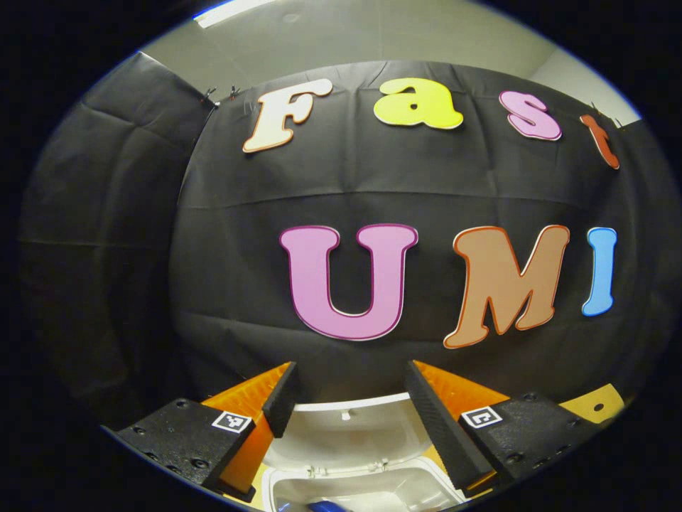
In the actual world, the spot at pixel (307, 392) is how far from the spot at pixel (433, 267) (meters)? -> ~0.530 m
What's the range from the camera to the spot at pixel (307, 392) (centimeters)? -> ~54.1 cm
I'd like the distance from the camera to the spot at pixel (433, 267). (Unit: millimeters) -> ~424 mm
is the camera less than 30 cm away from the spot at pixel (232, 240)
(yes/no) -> No
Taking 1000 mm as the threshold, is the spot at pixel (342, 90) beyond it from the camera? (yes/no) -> No
